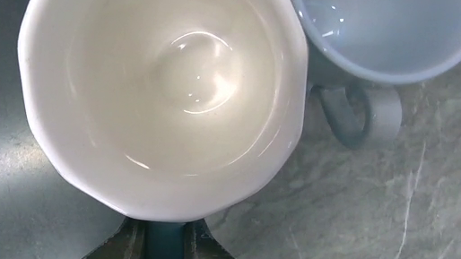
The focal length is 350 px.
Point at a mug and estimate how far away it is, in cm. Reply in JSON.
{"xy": [162, 61], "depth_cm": 12.0}
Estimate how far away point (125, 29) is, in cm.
11.2
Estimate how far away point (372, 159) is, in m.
0.234
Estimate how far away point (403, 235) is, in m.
0.239
